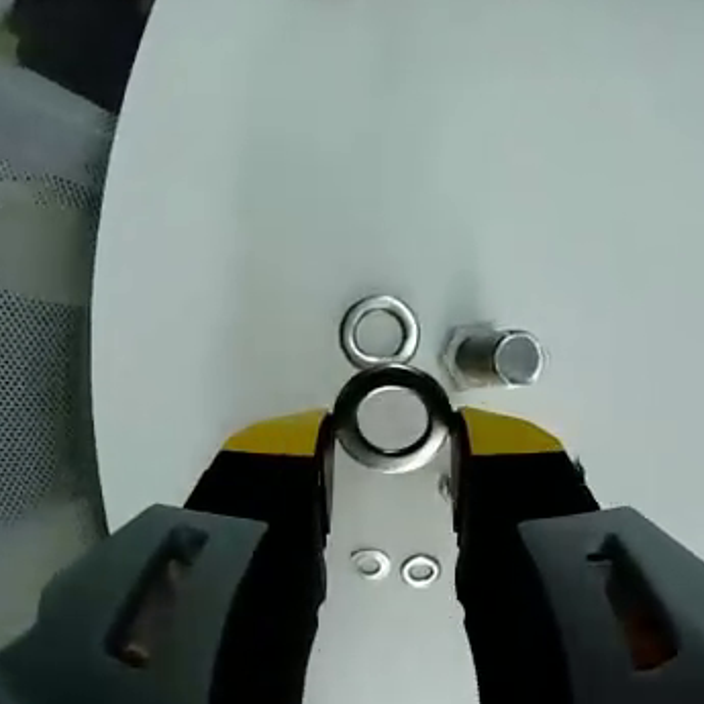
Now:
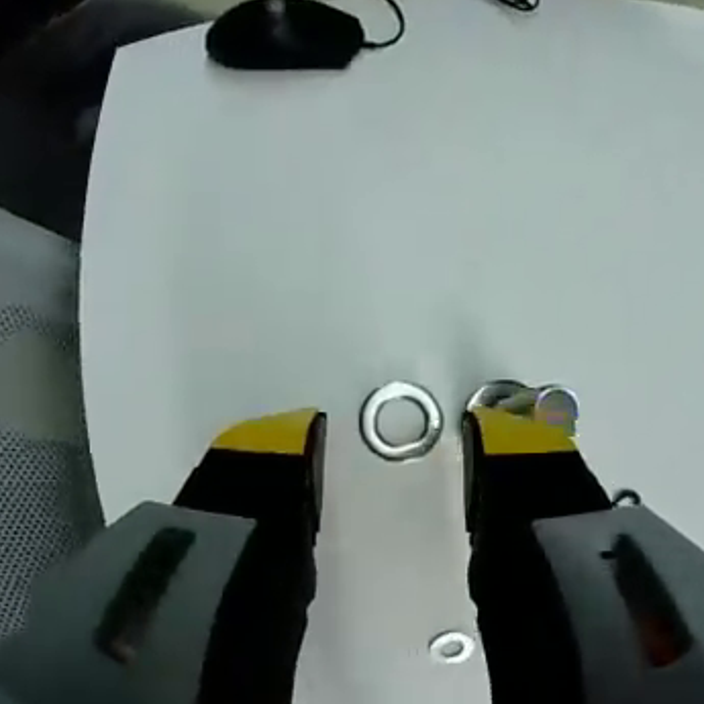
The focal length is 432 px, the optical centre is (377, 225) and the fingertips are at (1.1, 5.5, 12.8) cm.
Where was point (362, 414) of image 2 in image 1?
[344, 323]
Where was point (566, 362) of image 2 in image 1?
[551, 316]
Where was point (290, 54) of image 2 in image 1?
out of view
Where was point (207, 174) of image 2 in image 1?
[254, 64]
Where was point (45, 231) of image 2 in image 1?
[87, 102]
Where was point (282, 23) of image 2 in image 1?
out of view
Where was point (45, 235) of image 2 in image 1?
[86, 106]
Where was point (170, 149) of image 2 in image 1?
[222, 36]
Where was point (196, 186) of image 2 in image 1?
[242, 75]
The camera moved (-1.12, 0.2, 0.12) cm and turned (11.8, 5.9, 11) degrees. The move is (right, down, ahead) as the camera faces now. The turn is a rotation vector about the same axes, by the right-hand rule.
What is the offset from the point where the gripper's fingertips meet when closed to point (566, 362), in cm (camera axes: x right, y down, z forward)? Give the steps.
In image 1: (551, 316)
Lens distortion: too large to triangulate
Depth by eye ~ 18.7 cm
Right of the camera ~ 9.1 cm
Down from the camera ~ 6.6 cm
From the fingertips = (right, down, depth) - fingertips = (9.1, 6.6, 18.7) - (1.1, 5.5, 12.8) = (8.0, 1.1, 5.9) cm
Would the fingertips close on that exact spot? no
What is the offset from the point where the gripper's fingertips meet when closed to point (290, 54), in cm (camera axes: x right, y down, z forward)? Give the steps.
In image 1: out of view, so can't triangulate
Depth by eye ~ 26.2 cm
Right of the camera ~ -5.7 cm
Down from the camera ~ -11.2 cm
From the fingertips = (right, down, depth) - fingertips = (-5.7, -11.2, 26.2) - (1.1, 5.5, 12.8) = (-6.8, -16.7, 13.4) cm
Would the fingertips close on that exact spot? no
